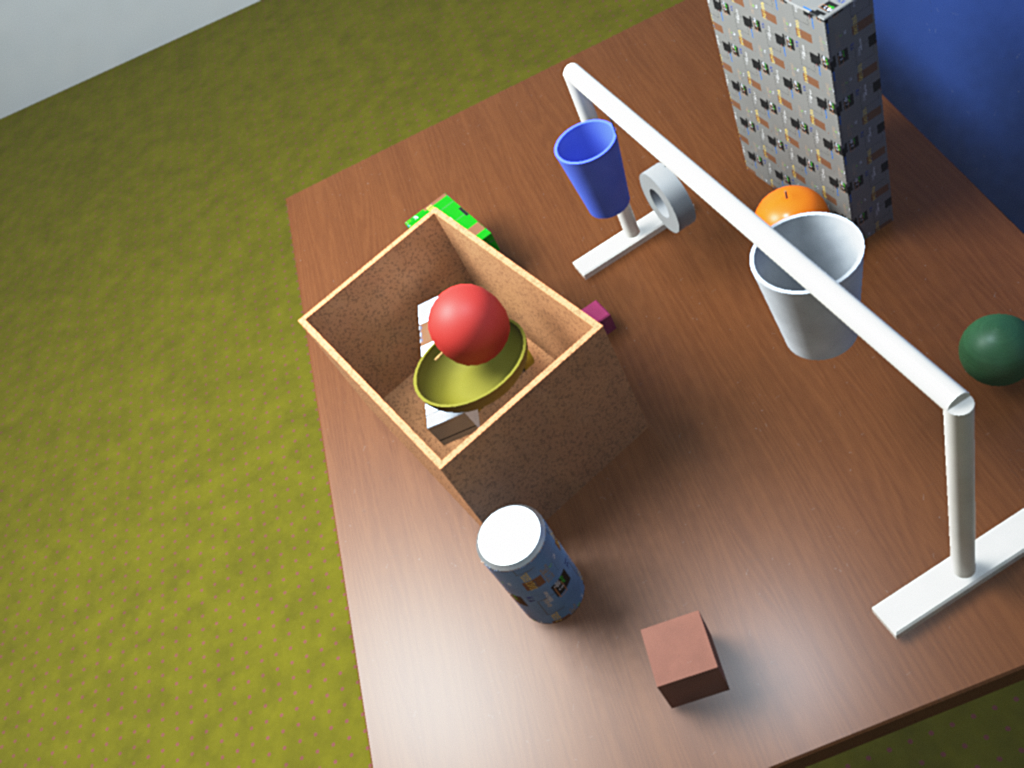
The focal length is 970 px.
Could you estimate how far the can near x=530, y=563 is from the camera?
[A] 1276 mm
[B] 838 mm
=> B
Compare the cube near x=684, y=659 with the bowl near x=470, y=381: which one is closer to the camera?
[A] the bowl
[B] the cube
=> B
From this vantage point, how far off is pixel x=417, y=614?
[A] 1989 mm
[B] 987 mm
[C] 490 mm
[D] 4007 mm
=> B
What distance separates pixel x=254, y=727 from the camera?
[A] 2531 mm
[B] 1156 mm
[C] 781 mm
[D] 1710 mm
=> D
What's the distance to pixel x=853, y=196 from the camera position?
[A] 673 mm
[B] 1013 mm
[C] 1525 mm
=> B
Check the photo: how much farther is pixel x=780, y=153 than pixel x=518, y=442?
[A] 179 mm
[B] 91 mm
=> A
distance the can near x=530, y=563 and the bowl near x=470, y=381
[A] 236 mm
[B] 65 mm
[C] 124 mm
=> A
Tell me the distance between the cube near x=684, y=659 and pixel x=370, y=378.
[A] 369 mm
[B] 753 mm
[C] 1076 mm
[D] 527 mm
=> D
